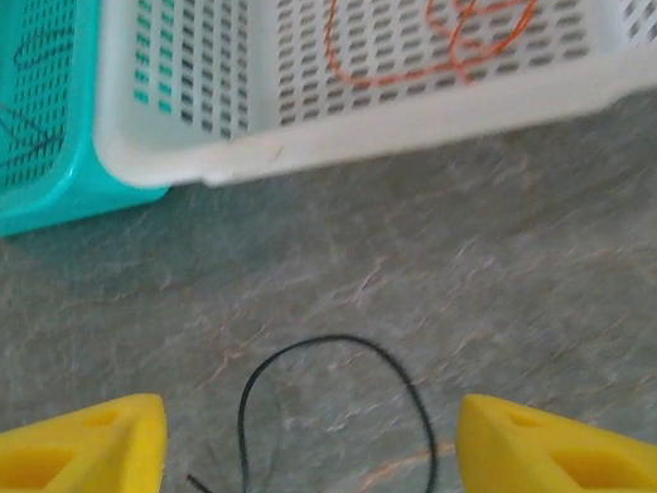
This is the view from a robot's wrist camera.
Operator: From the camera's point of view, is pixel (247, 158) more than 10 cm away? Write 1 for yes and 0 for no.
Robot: 1
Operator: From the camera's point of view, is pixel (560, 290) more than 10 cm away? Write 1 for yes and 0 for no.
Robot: 1
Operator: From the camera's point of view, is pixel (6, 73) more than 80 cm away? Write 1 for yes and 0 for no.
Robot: 0
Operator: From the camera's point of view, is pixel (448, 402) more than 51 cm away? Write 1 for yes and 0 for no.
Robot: 0
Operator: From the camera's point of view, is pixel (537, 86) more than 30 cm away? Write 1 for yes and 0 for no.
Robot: 0
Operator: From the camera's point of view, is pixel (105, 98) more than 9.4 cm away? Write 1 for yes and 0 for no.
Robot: 1
